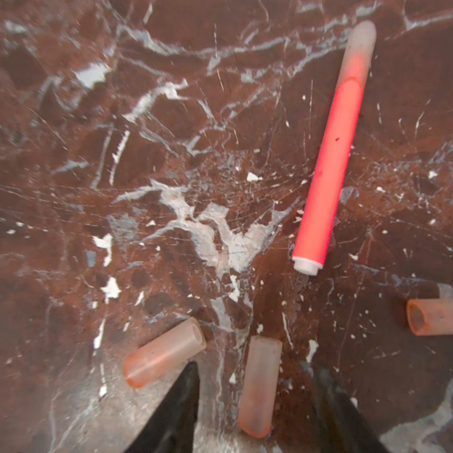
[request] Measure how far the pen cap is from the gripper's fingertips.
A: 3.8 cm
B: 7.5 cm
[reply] A
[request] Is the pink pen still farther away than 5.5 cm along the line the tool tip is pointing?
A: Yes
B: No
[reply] A
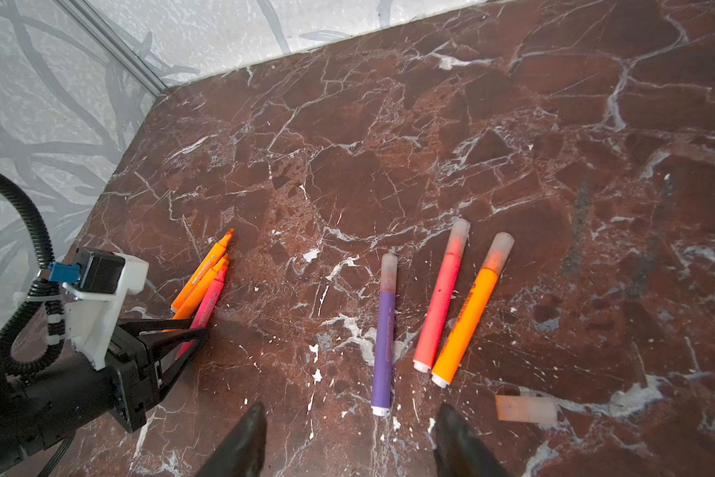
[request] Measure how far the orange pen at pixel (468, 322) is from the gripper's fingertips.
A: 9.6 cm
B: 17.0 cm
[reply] B
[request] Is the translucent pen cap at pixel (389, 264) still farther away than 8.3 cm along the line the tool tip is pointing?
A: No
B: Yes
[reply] B
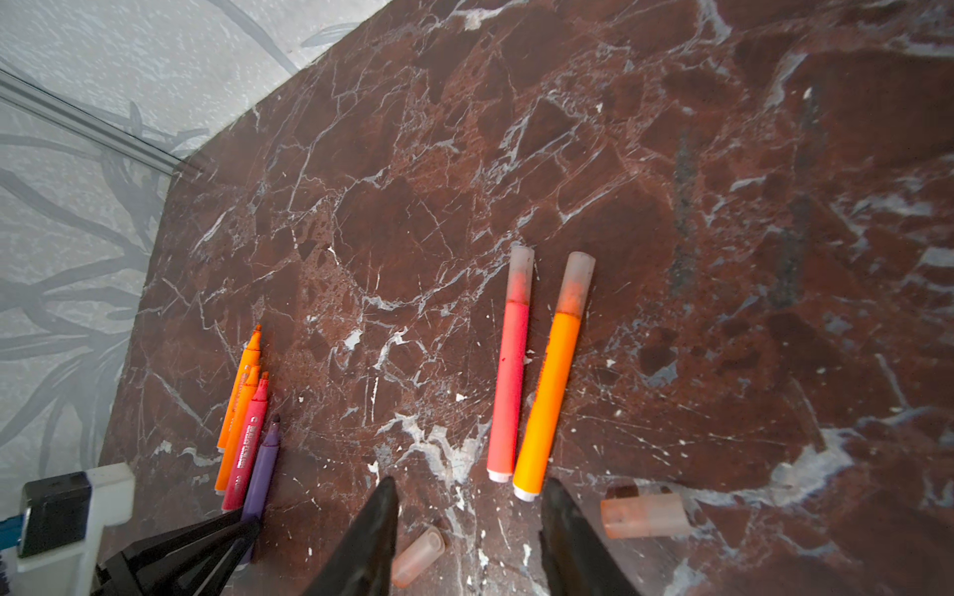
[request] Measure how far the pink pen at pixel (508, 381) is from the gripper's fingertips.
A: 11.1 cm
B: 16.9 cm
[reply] A
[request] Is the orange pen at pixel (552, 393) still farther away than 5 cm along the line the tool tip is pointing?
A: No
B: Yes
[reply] B
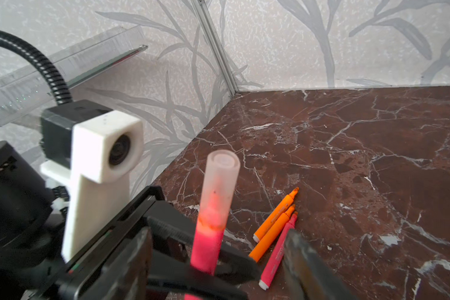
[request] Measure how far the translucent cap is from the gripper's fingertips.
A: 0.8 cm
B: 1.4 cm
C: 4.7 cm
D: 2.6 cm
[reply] D
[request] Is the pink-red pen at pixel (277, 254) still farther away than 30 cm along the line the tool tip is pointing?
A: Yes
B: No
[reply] B
